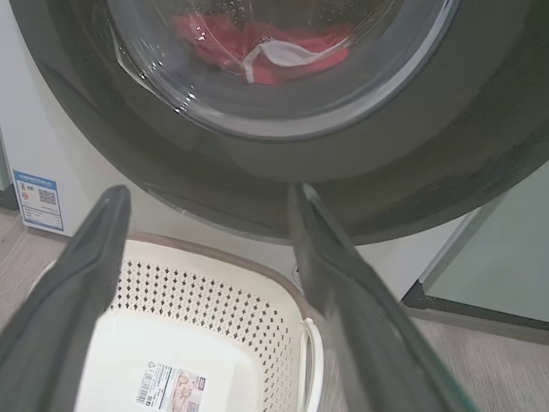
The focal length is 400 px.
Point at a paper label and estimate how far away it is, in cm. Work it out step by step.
Location: (173, 388)
Opposite edges: (141, 382), (201, 397)
Size in pixels = sqrt((201 - 141)**2 + (397 - 382)**2) = 62 px
Physical size ~ 8.4 cm
Depth = focal length * physical size / size in pixels = 400 * 8.4 / 62 = 54.2 cm
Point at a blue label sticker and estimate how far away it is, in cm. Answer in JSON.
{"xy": [36, 188], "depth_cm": 61.1}
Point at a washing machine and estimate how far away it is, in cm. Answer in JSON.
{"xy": [355, 31], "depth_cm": 42.2}
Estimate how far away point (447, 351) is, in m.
0.65
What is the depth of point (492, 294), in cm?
58.7
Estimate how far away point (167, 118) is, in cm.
43.8
